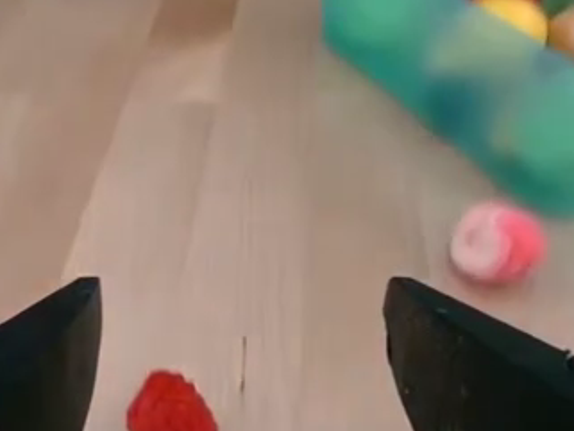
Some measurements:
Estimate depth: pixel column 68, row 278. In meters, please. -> 0.214 m
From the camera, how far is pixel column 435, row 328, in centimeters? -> 9.0 cm
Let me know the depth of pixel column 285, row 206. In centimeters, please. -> 25.0 cm
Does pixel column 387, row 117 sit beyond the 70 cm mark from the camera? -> no
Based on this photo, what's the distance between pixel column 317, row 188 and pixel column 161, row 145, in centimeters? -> 7.5 cm
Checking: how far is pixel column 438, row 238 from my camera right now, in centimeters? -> 24.6 cm
